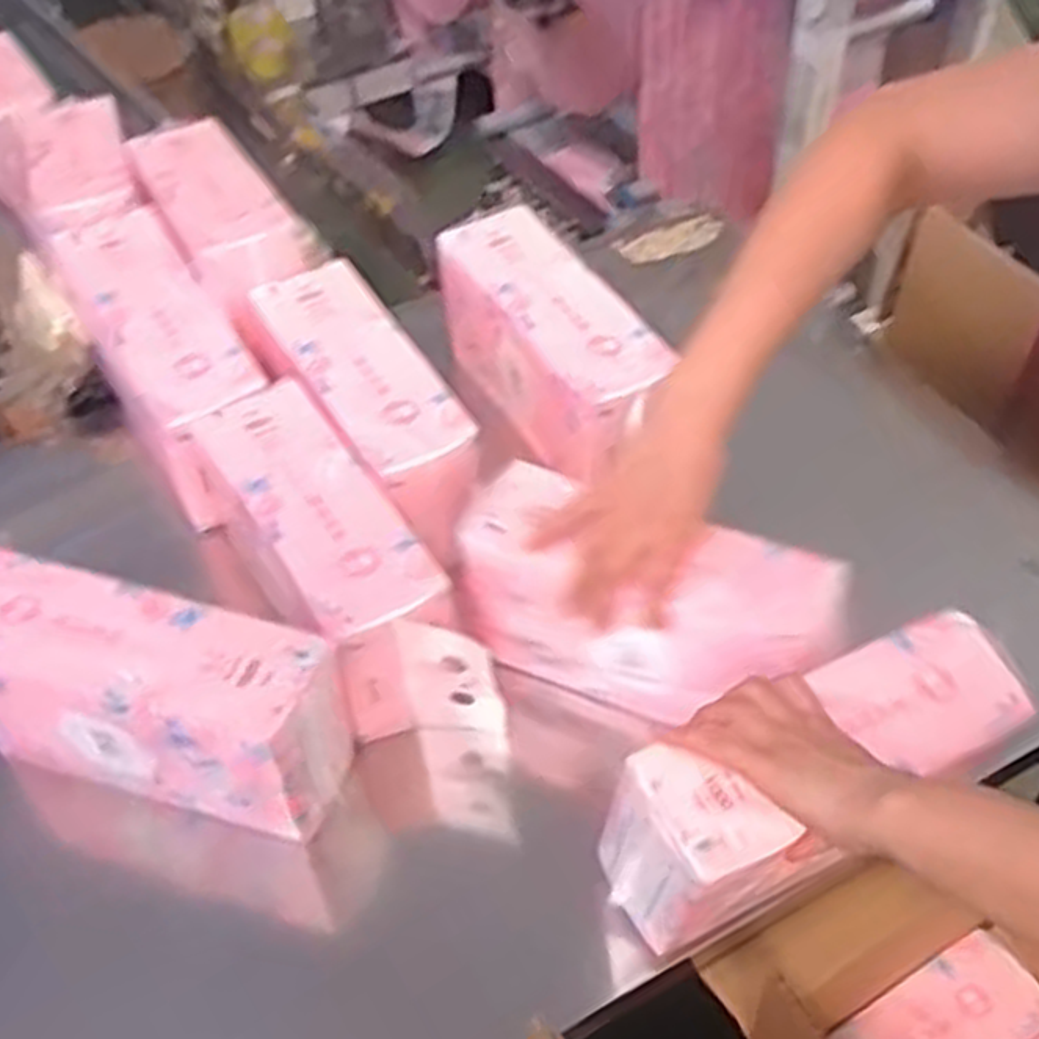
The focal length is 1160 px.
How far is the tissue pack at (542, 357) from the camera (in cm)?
101.5
